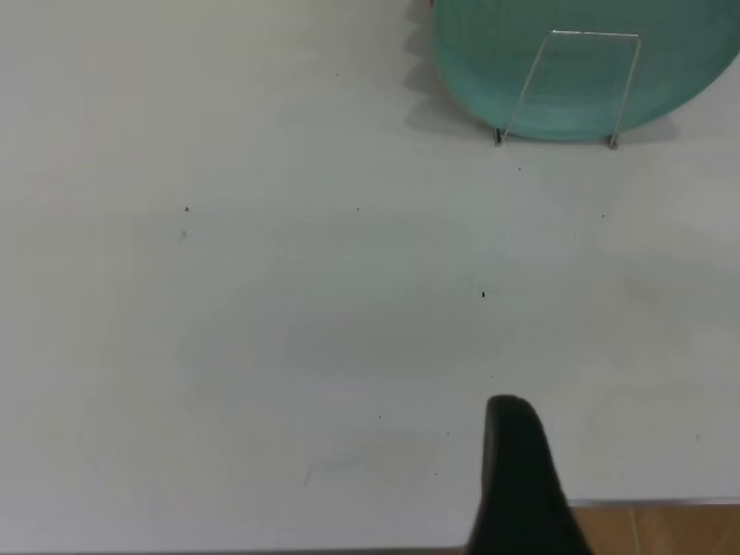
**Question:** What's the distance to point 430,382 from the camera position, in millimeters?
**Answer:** Approx. 450 mm

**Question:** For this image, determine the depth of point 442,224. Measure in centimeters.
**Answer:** Approx. 50.0 cm

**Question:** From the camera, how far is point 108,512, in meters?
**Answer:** Approx. 0.416 m

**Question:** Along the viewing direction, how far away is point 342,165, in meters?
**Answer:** Approx. 0.522 m

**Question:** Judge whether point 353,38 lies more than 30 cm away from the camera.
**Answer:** Yes

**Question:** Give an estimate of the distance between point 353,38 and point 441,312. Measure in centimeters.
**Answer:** Approx. 24.9 cm

